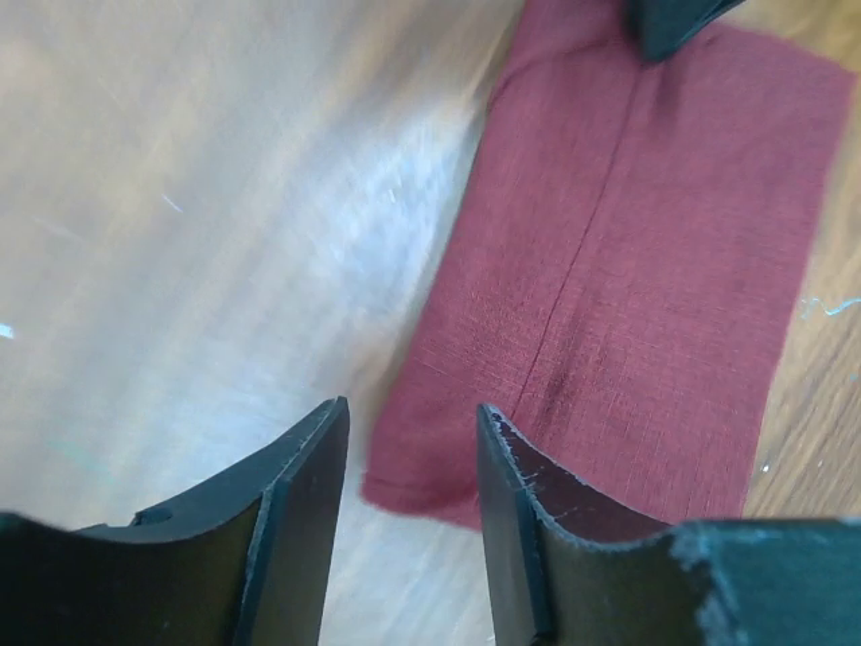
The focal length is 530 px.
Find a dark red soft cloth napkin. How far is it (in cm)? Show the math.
Location: (611, 303)
Opposite edges: (451, 239), (786, 327)
Size in the image = sqrt((786 - 451)**2 + (327 - 239)**2) = 346 px
Real size ~ 17.4 cm
Distance = focal length * real size / size in the image = 530 * 17.4 / 346 = 26.7 cm
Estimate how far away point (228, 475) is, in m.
0.090
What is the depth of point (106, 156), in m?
0.222
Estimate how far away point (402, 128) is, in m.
0.237
